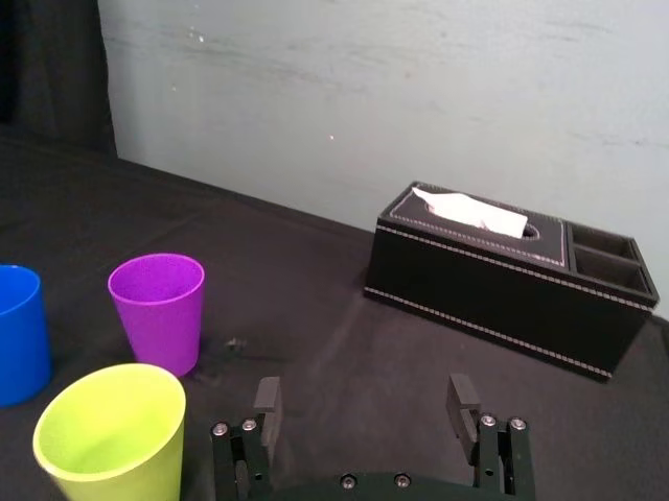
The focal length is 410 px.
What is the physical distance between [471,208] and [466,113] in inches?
13.74

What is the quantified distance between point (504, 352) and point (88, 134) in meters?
0.90

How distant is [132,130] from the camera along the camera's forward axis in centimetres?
103.5

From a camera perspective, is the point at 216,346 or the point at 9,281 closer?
the point at 9,281

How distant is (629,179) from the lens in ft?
2.08

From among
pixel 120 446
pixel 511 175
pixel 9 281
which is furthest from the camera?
pixel 511 175

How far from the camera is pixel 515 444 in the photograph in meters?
0.14

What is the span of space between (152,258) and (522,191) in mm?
618

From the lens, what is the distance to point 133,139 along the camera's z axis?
1046 mm

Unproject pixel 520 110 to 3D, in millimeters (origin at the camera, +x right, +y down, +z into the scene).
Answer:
(292, -237, 657)

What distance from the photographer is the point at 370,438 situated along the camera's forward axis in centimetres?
29.3

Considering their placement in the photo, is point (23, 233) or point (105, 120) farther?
point (105, 120)

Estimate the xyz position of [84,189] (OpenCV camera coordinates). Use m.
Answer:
(-0.367, -0.098, 0.589)

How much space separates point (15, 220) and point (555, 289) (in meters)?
0.60

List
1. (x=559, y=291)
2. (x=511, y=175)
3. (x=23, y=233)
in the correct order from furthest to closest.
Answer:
(x=511, y=175), (x=23, y=233), (x=559, y=291)

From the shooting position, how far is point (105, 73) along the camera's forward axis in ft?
2.79

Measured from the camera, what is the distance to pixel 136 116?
1008mm

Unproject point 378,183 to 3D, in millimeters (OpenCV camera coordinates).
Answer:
(80, -147, 818)

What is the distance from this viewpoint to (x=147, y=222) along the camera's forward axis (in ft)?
1.73

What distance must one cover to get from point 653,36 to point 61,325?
0.78 m

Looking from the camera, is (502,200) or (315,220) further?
(502,200)

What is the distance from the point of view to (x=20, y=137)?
0.74 m

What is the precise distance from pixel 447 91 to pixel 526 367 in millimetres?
494
